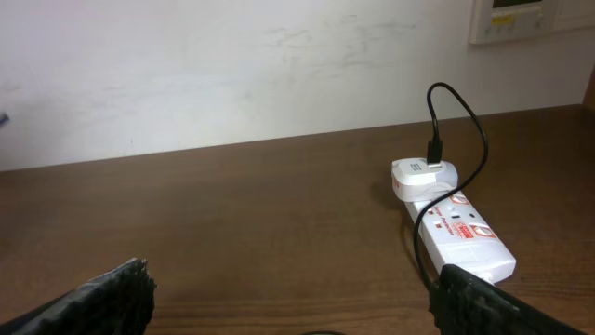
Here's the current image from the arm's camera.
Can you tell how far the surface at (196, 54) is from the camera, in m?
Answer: 0.550 meters
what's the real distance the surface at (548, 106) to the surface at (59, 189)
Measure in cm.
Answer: 95.4 centimeters
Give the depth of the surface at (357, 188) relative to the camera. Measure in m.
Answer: 0.433 meters
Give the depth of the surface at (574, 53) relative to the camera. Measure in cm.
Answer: 54.1 centimeters
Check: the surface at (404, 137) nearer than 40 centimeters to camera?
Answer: no
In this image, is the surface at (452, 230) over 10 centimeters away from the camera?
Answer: yes
